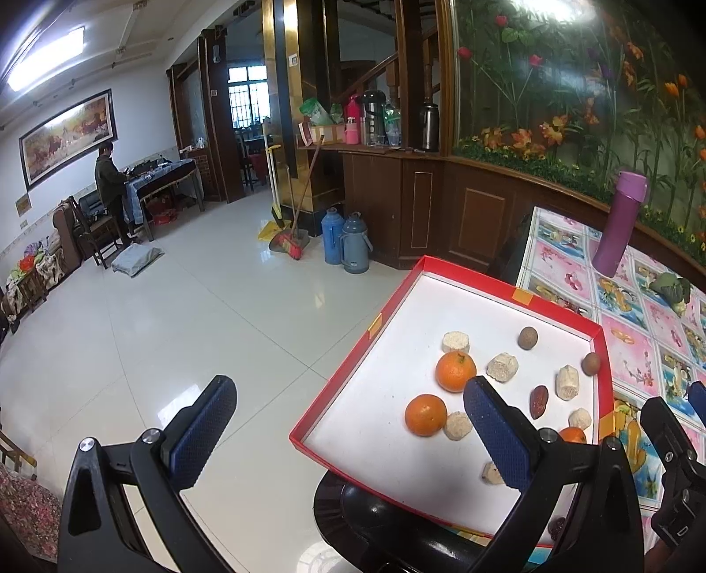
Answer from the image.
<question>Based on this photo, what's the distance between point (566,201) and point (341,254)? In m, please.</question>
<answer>1.384</answer>
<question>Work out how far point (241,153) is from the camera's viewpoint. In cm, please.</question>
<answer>320.3</answer>
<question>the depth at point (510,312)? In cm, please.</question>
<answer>28.8</answer>
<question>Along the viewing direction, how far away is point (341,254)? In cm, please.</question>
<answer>175.3</answer>
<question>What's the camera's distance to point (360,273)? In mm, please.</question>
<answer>1747</answer>
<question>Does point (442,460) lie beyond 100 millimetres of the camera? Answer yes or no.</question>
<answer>Yes.</answer>
